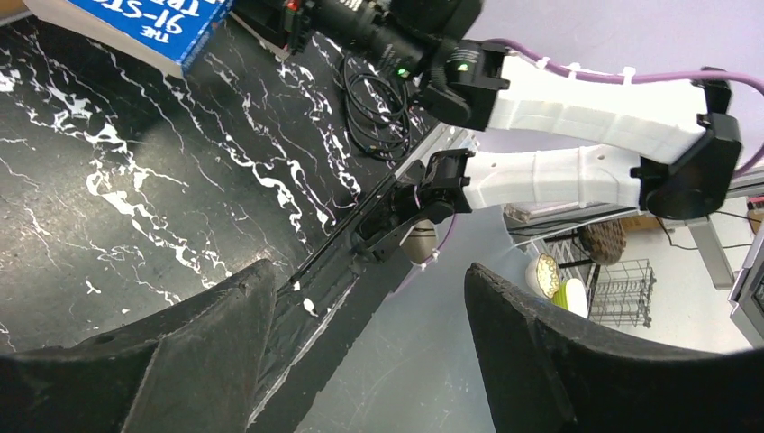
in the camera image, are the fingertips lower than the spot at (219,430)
No
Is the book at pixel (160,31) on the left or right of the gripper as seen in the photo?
Left
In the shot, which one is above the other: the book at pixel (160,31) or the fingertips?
The book at pixel (160,31)
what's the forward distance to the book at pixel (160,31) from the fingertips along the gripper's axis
About 218 millimetres
